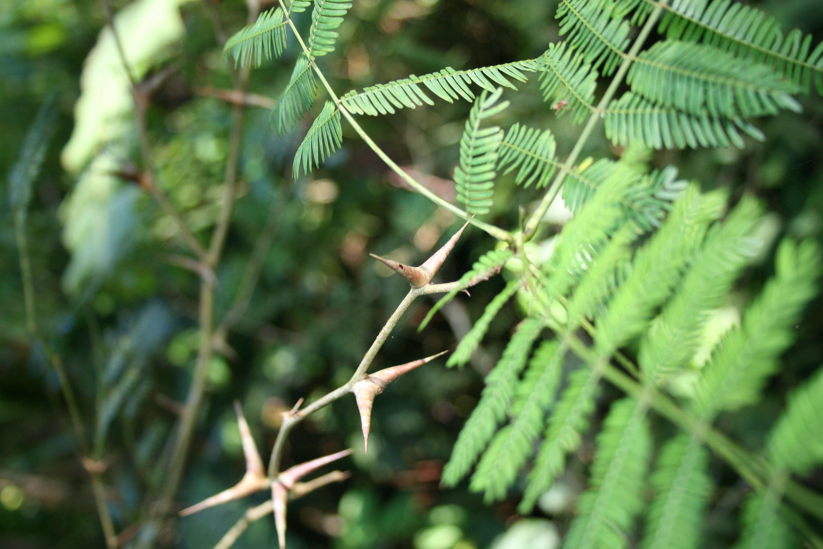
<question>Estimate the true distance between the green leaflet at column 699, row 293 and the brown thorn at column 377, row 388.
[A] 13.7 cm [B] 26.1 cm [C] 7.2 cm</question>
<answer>[C]</answer>
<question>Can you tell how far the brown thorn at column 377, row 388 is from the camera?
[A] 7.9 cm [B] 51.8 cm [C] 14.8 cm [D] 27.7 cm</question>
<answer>[C]</answer>
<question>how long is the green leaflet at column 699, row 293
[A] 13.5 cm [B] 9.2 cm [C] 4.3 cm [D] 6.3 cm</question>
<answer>[C]</answer>
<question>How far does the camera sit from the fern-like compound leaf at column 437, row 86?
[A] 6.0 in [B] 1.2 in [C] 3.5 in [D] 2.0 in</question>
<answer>[A]</answer>
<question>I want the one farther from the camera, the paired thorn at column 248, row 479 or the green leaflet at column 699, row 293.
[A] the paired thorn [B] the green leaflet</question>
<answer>[A]</answer>
